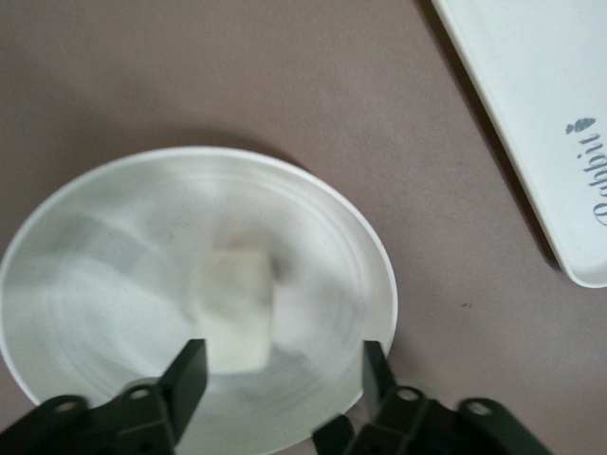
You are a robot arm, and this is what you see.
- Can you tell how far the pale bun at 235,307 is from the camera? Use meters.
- 0.185 m.
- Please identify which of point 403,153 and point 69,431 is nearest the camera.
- Point 69,431.
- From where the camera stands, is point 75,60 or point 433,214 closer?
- Point 75,60.
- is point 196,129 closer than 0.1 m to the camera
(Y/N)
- N.
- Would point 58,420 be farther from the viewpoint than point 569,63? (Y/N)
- N.
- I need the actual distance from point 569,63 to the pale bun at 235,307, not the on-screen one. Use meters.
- 0.207 m.
